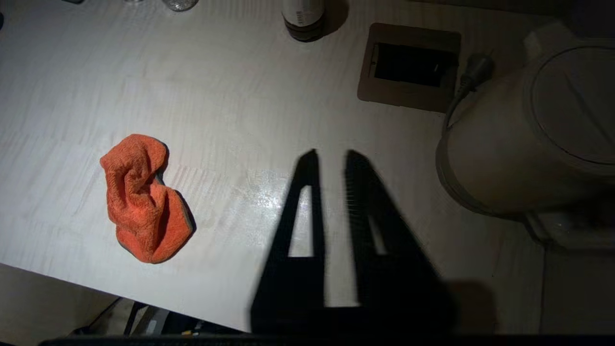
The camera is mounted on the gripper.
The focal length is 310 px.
Give the 3D distance separating the spot at pixel (99, 269) and the spot at pixel (437, 20). No need to be exact.
Answer:
618 mm
Checking: how far is the spot at pixel (157, 83) from the spot at pixel (456, 191)? No need to be exact.
Answer:
478 mm
Nearer to camera: the spot at pixel (563, 230), or the spot at pixel (99, 269)?
Answer:
The spot at pixel (563, 230)
Is the separation between the spot at pixel (262, 153) and the camera under 300 mm? Yes or no?
Answer:
No
Along the viewing direction, how far away is the spot at pixel (456, 191)? No need to be exact.
Answer:
395 mm
What's the z-distance of the spot at pixel (572, 193) from the camera? No need to be exact.
Answer:
272 mm
